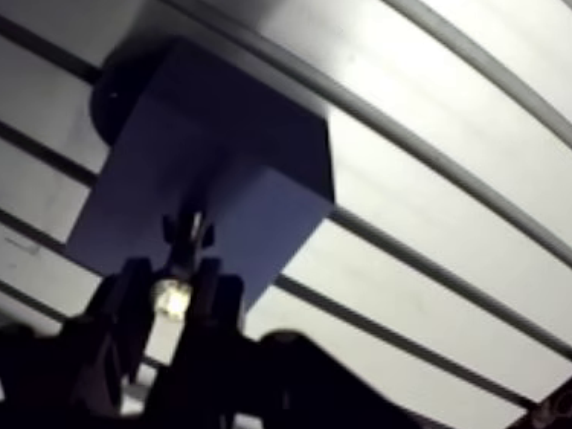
[INFO] the block @ [208, 150] observed depth: 18.7 cm
[INFO] the point at [537, 289] z distance from camera: 30.4 cm
[INFO] the point at [517, 240] depth from viewpoint: 28.8 cm
[INFO] the point at [420, 251] z distance from camera: 29.2 cm
